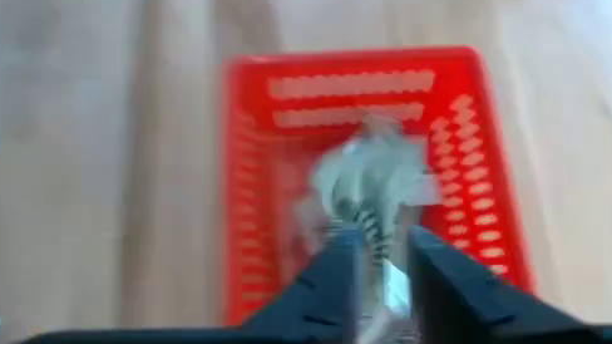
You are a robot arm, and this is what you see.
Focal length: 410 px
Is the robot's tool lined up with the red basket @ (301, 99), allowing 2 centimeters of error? No.
